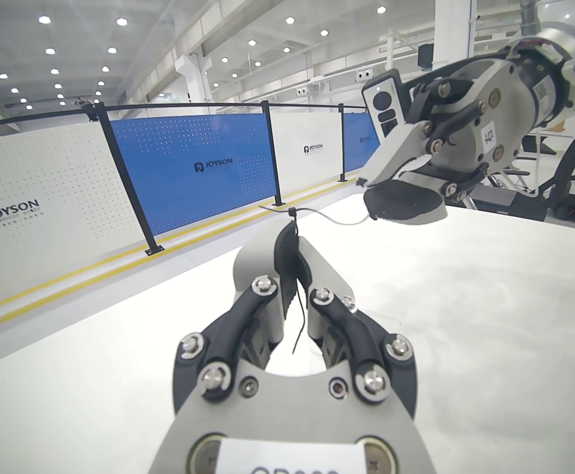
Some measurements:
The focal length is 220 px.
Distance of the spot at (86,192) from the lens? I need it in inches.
55.9 in

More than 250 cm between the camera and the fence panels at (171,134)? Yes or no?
No

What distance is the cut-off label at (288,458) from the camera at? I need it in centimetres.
4.5 cm

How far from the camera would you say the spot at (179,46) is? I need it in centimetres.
432.6 cm

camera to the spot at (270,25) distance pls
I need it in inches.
168.0 in

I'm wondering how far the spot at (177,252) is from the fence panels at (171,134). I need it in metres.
0.993 m

